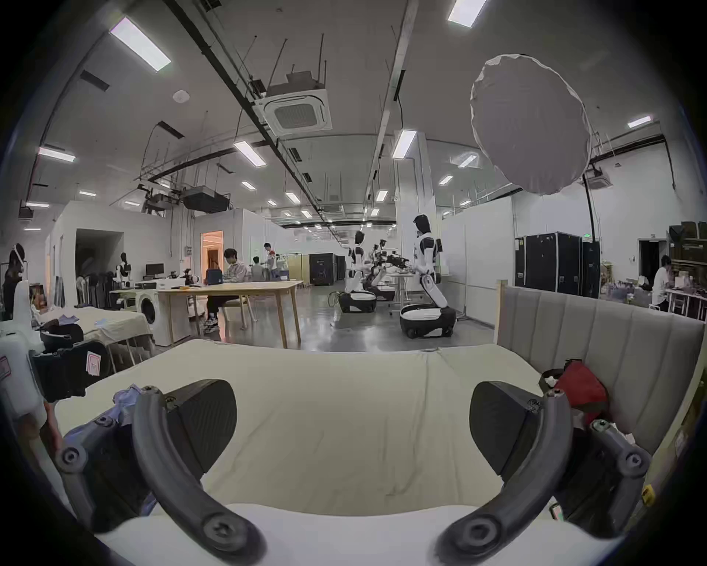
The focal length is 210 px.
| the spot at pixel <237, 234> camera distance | 635.4 centimetres |
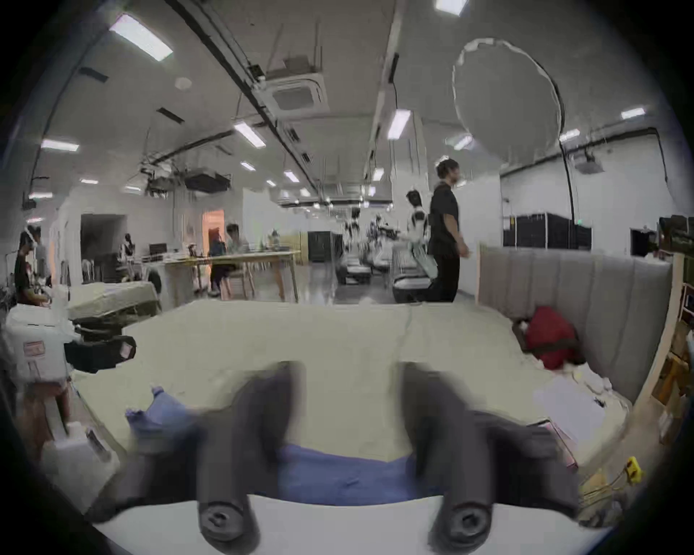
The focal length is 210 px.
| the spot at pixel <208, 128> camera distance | 423.0 centimetres |
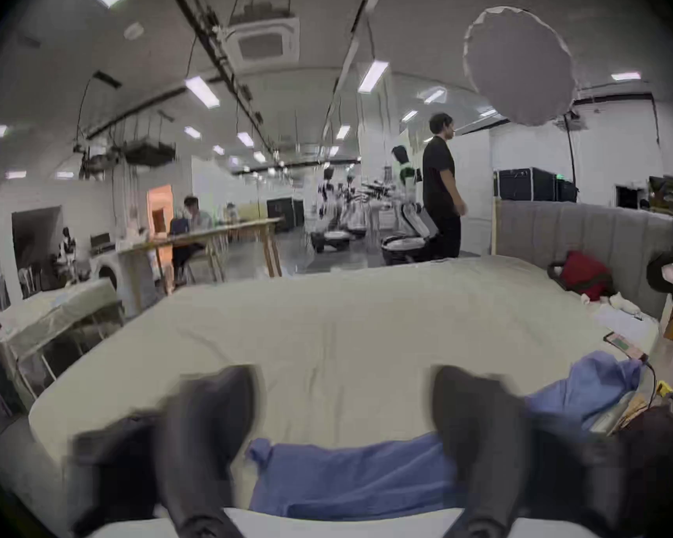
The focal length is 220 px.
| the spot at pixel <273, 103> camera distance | 624.1 centimetres |
